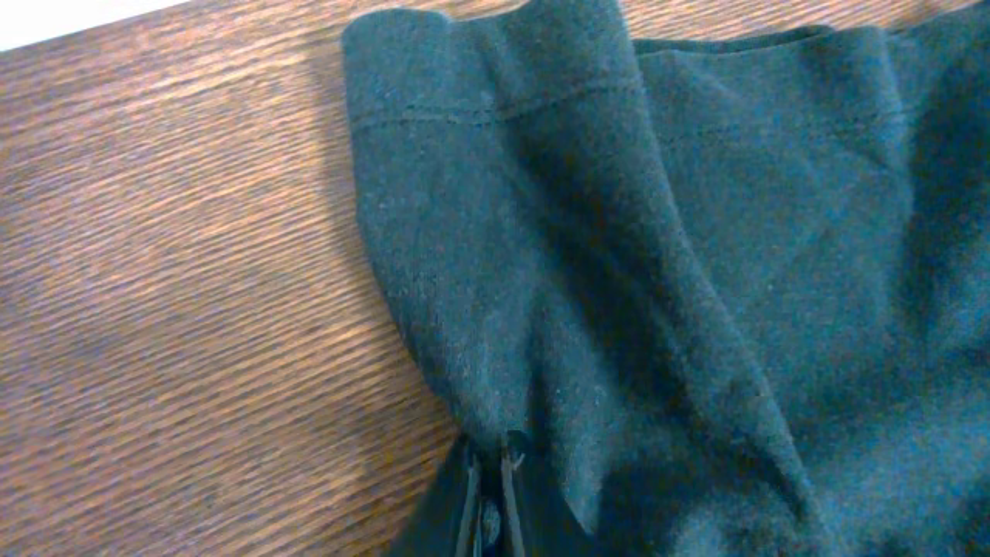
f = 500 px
How should I move — left/right, up/down — so the gripper aims at the dark fabric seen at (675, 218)? Measure in cm. A rough figure will do. -> right 4 cm, up 4 cm
